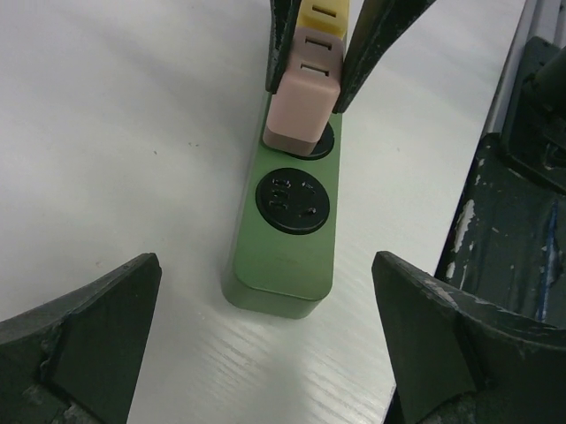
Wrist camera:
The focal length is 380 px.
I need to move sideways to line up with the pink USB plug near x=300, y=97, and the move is 0.015m right.
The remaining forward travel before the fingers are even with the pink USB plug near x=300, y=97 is 0.063m.
